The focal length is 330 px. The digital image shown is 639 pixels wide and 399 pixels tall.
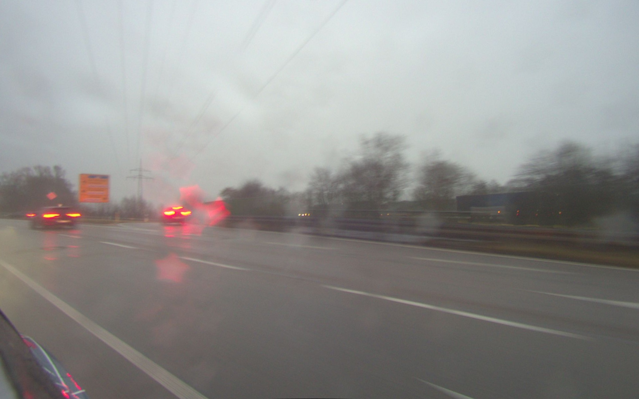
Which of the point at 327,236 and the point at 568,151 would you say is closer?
the point at 327,236

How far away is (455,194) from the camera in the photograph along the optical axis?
1121 centimetres

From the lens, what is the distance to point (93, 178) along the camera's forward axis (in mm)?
33104

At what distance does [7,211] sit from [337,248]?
82207mm

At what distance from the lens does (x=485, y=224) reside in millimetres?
10363

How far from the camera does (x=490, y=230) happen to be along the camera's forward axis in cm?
1016

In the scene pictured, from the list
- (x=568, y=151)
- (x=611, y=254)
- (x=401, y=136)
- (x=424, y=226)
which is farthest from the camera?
(x=568, y=151)

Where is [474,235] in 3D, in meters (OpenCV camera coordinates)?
(5.57, 1.25, 11.55)

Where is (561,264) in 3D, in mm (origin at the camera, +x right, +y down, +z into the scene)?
(5951, 1545, 8007)

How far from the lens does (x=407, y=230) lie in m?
13.6

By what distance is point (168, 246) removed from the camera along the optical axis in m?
11.8

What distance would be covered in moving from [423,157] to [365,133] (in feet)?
21.6

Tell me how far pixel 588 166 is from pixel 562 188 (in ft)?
49.1

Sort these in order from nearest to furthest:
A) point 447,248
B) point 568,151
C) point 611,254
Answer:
point 611,254
point 447,248
point 568,151

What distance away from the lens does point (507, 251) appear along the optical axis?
30.5 feet

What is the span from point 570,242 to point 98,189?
1481 inches

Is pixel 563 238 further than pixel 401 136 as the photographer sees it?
No

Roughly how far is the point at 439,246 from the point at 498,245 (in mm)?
1684

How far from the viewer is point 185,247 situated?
1160 cm

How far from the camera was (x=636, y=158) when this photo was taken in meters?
30.7

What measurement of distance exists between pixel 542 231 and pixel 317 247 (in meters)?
6.47

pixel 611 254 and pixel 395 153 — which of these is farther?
pixel 395 153

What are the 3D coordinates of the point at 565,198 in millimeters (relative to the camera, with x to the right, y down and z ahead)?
(17495, 14, 23172)
